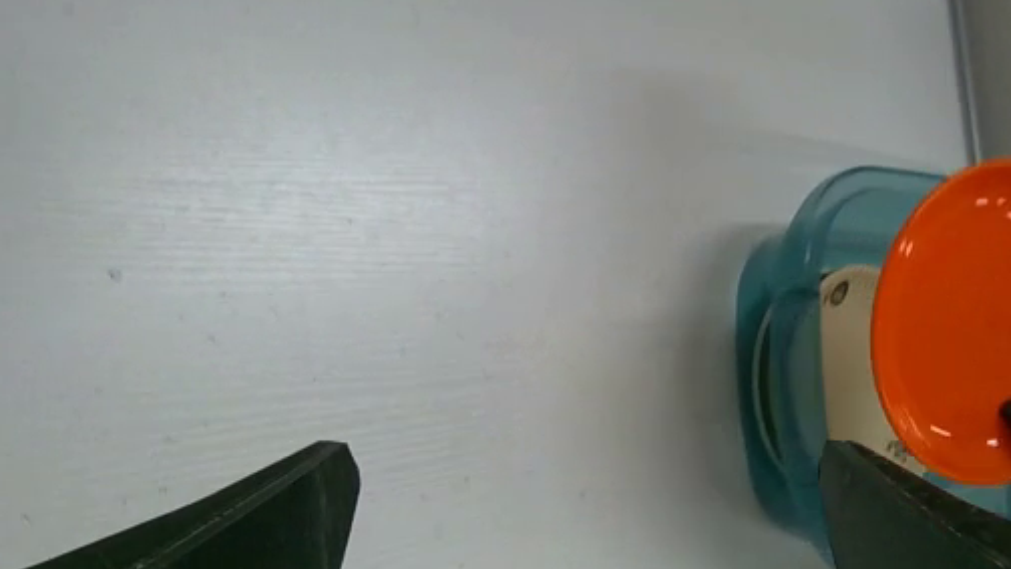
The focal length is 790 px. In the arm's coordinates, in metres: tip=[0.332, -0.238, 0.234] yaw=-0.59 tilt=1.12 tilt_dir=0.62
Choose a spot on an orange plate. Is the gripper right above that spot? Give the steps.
Orange plate: pixel (999, 294)
Going straight down, the gripper lands at: (284, 461)
Offset right in the picture ~ 0.288 m
Offset up in the picture ~ 0.077 m
Picture right, in the arm's axes = (cos(yaw), sin(yaw)) = (cos(-0.59), sin(-0.59)) = (0.831, -0.556)
Picture up, in the arm's axes = (-sin(yaw), cos(yaw)) = (0.556, 0.831)
Move = offset right * picture right + offset up * picture up = 0.288 * (0.831, -0.556) + 0.077 * (0.556, 0.831) = (0.282, -0.096) m
New position = tip + move = (0.332, -0.238) + (0.282, -0.096) = (0.614, -0.334) m
Distance to move = sqrt(0.282**2 + (-0.096)**2) = 0.298 m
Lined up (within 0.02 m)? 0.298 >= 0.02, so no
